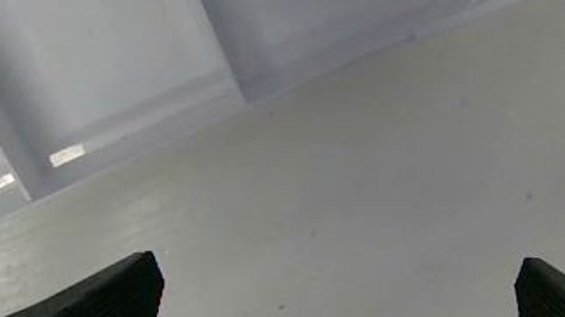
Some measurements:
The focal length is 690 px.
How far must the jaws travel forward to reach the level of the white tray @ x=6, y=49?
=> 109 millimeters or so.
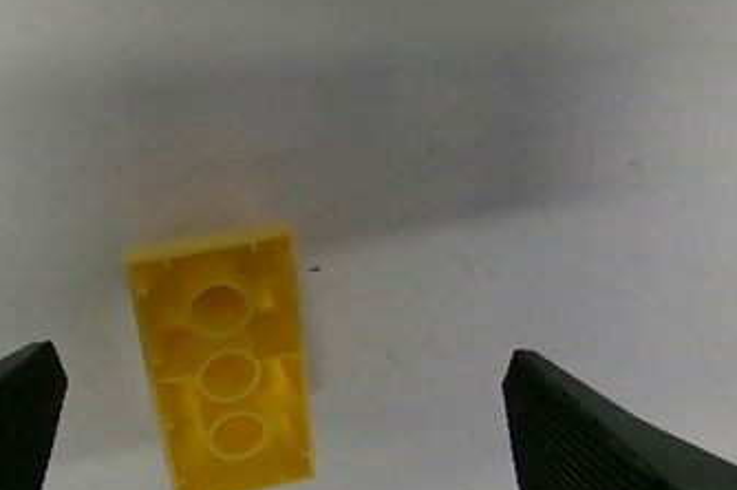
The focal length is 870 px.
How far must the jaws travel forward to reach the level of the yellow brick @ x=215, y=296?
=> 22 millimeters or so.
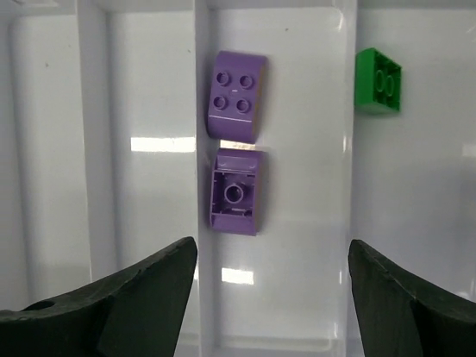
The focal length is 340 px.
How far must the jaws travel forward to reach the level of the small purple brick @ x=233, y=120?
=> 113 millimeters or so.
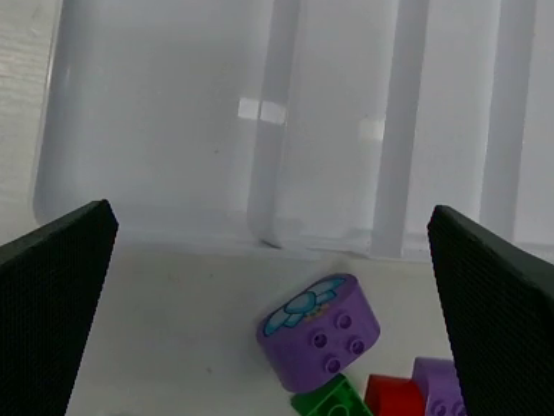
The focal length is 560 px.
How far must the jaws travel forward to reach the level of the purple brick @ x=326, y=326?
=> 29 millimeters or so.
